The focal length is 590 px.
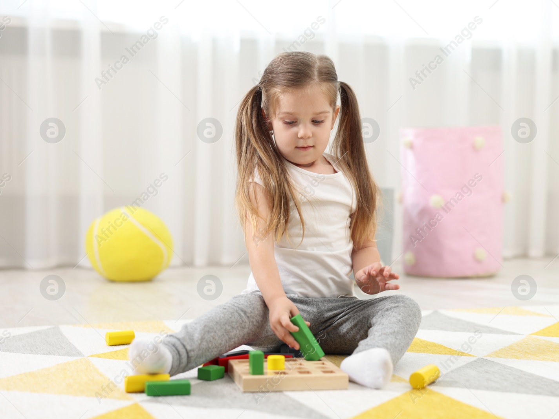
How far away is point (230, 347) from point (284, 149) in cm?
31

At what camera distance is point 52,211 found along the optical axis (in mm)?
1834

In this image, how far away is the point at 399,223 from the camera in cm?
205

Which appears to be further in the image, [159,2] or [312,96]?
[159,2]

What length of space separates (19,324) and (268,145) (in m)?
0.59

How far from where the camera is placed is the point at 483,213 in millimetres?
1764

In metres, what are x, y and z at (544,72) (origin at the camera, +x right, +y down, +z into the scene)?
(1.00, -0.52, 2.21)

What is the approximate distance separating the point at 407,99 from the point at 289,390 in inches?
63.6

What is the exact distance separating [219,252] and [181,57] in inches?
25.7

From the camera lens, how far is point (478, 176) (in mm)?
1754

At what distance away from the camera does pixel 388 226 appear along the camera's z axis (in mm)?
1710

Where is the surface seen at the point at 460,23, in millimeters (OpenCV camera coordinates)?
(653, -670, 2105)

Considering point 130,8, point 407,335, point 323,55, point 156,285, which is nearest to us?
point 407,335

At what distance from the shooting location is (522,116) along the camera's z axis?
2.25m

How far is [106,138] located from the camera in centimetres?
189

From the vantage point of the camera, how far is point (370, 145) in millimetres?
2050

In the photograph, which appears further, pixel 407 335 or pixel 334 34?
pixel 334 34

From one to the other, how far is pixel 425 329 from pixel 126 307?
0.63 meters

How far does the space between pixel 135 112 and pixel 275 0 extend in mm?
592

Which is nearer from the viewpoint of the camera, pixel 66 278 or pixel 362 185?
pixel 362 185

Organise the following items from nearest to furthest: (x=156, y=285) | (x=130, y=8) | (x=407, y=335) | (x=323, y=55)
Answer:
(x=407, y=335) < (x=323, y=55) < (x=156, y=285) < (x=130, y=8)

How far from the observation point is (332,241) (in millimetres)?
913

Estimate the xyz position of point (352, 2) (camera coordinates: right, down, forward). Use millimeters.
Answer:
(251, -712, 2014)
